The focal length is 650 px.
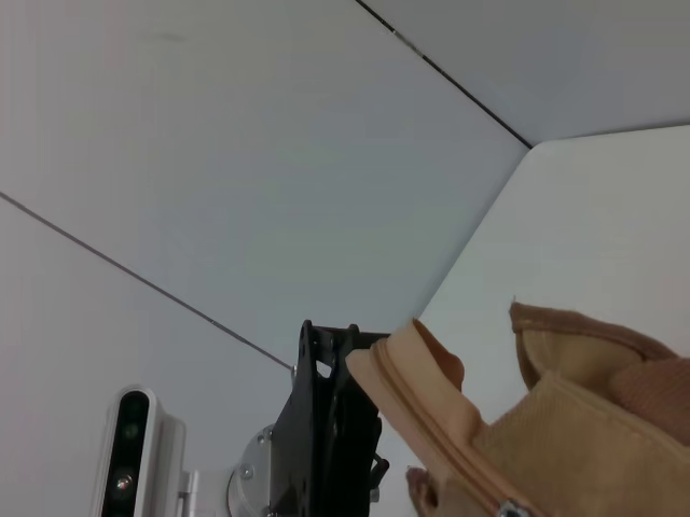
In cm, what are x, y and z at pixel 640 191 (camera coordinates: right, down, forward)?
(26.0, -6.2, 59.5)

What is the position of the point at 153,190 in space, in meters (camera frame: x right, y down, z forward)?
(-0.221, -0.078, 0.731)

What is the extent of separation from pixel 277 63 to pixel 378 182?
0.19 m

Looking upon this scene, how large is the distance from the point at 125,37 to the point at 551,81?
451mm

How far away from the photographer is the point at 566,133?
2.479 feet

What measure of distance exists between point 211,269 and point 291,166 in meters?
0.15

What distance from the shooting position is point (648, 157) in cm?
61.3

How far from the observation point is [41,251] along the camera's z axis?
70.4 cm

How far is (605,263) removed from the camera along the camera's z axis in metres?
0.57

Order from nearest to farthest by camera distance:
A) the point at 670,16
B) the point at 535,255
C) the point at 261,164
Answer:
the point at 670,16
the point at 535,255
the point at 261,164

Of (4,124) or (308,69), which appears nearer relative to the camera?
(4,124)

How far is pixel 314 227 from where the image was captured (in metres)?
0.79

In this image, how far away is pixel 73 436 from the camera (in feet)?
2.41

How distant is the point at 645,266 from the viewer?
53.2 centimetres

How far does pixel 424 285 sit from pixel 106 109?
0.43 m

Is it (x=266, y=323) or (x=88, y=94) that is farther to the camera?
(x=266, y=323)

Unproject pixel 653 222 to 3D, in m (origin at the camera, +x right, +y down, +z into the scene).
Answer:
(0.254, -0.032, 0.555)

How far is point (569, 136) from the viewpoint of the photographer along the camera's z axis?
2.483 ft

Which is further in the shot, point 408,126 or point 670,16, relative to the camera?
point 408,126

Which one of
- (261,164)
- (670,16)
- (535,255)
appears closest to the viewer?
(670,16)

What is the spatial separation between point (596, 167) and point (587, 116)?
6.1 centimetres

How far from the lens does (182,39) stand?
0.72 meters

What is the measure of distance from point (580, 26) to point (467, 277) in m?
0.30
